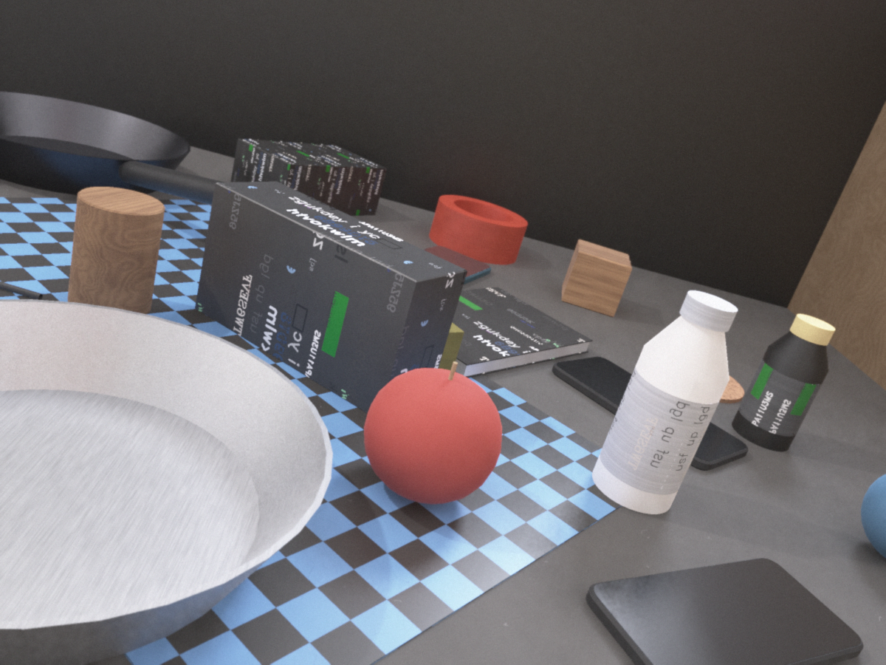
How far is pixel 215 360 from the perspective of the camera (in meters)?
0.43

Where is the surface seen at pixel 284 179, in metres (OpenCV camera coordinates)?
(-0.172, -0.166, 0.828)

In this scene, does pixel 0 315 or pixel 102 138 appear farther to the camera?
pixel 102 138

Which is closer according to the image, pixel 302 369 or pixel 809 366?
pixel 302 369

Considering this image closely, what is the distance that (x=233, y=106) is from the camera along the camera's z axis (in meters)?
1.01

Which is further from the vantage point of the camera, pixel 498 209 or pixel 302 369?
pixel 498 209

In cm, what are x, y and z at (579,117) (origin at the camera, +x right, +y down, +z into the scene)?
(18.3, -28.6, 101.9)

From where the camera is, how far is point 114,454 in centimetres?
38.2

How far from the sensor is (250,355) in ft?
1.40

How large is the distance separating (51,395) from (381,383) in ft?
0.61

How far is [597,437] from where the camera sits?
1.836 feet

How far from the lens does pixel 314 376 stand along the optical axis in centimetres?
51.6

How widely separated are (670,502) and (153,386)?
12.66 inches

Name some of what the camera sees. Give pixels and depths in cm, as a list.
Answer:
- bottle [667, 407]: 45.2 cm
- phone [722, 618]: 39.0 cm

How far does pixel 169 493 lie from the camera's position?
36.6 cm

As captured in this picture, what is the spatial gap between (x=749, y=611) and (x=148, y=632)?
0.30 m

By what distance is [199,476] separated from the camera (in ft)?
1.26

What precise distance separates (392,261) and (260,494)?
0.553 ft
